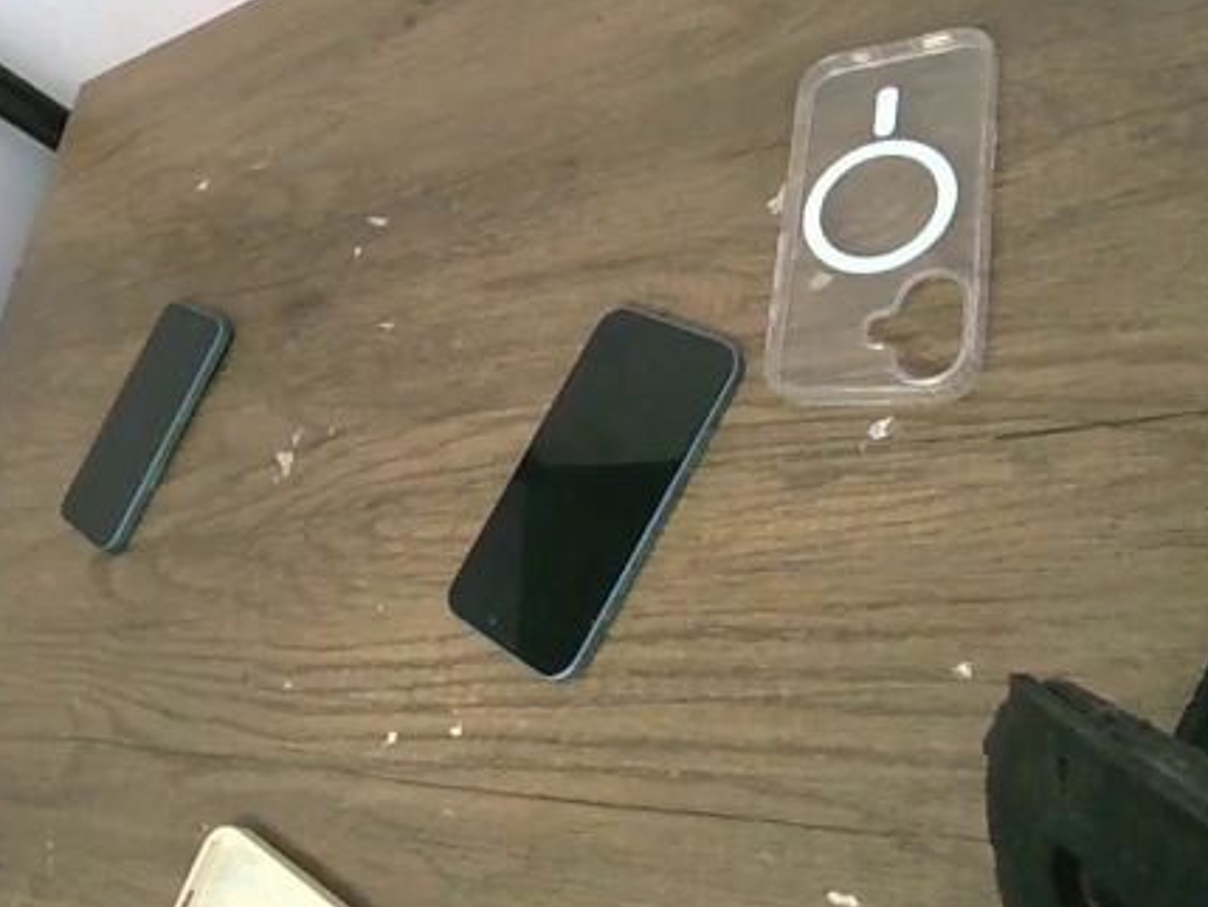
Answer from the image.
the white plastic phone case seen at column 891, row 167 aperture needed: 8 centimetres.
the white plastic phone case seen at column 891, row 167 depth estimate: 42 centimetres.
